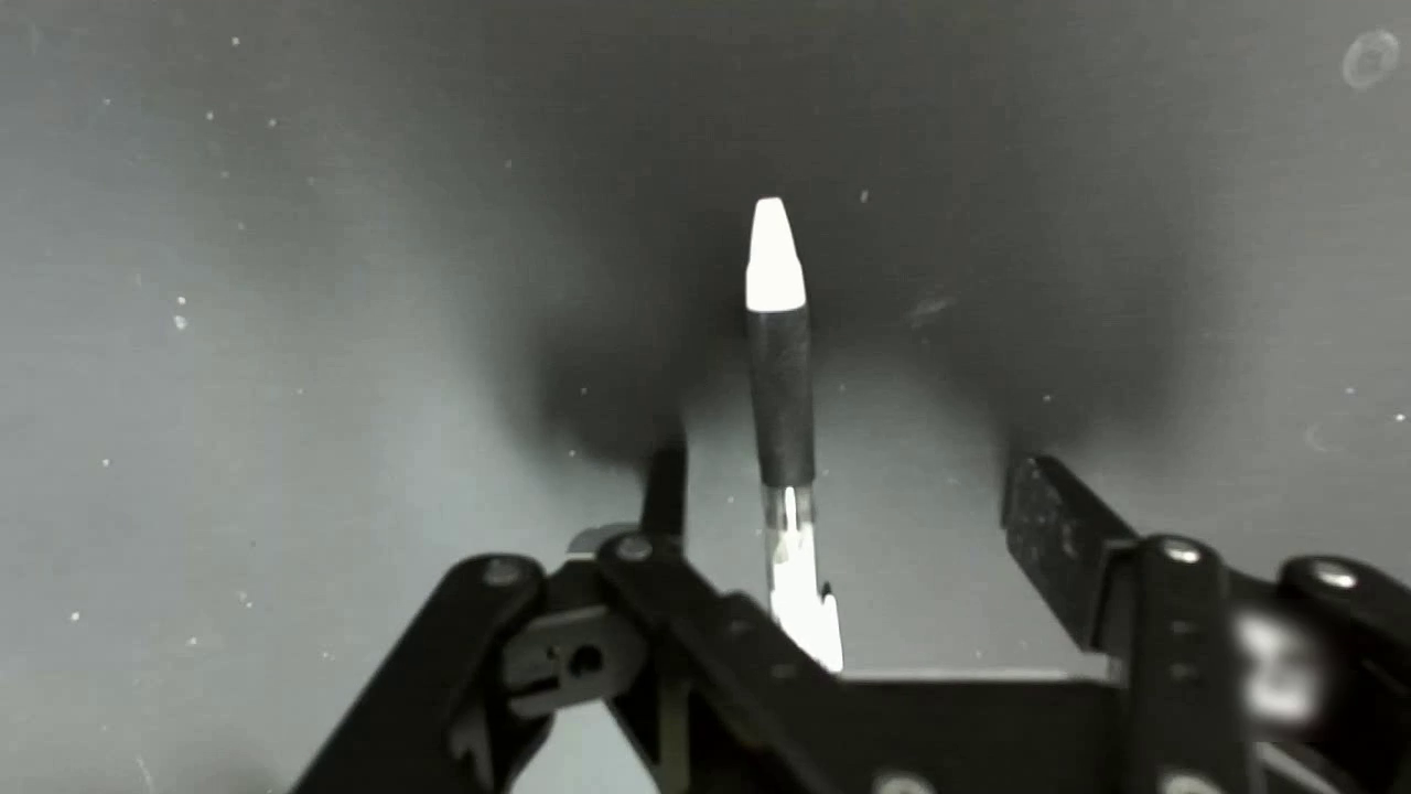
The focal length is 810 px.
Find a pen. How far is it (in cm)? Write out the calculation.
Pixel: (776, 296)
Endpoints: (756, 439), (813, 433)
Apparent size = sqrt((813 - 756)^2 + (439 - 433)^2) = 57 px
Physical size ≈ 1.1 cm
Distance from the camera = focal length * physical size / apparent size = 810 * 1.1 / 57 = 15.6 cm
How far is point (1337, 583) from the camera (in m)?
0.111
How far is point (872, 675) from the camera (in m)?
0.184
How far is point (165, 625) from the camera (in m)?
0.169
